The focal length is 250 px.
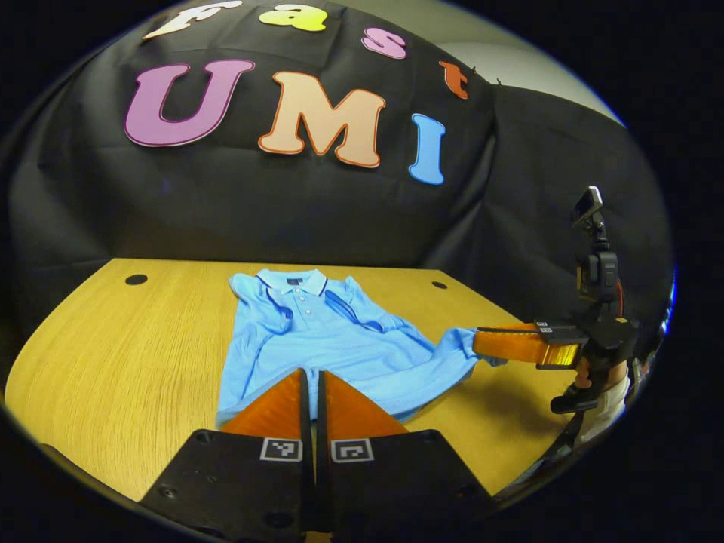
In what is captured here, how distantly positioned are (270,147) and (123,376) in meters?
0.55

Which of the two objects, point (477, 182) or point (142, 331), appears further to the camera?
point (477, 182)

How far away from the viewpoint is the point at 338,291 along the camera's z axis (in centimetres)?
49.7

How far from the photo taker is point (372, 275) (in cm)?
63.7

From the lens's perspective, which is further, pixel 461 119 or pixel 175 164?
pixel 461 119

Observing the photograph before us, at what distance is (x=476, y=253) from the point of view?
879mm

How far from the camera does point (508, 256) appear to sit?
84.4 cm

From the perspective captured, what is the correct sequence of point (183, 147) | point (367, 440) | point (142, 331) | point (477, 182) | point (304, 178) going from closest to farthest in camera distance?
point (367, 440) → point (142, 331) → point (183, 147) → point (304, 178) → point (477, 182)

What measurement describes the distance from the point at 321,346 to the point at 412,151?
661mm

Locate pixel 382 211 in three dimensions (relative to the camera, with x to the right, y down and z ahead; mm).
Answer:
(64, -195, 678)

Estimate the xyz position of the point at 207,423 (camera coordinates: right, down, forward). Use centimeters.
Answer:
(-13.3, 16.2, 14.6)

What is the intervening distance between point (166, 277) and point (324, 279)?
1.157 ft

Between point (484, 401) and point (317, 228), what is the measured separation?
0.56 m

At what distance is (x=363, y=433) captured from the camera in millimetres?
76

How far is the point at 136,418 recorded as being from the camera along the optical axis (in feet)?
0.35

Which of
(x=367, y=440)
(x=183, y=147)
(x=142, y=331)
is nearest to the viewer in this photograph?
(x=367, y=440)

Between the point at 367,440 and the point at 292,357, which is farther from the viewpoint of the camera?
the point at 292,357

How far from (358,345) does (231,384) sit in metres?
0.18

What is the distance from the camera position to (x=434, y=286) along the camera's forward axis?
660 mm

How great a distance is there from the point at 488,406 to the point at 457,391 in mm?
57

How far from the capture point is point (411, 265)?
837 mm

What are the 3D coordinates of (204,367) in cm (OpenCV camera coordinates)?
(-17.4, 12.7, 21.1)

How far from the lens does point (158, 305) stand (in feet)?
0.94
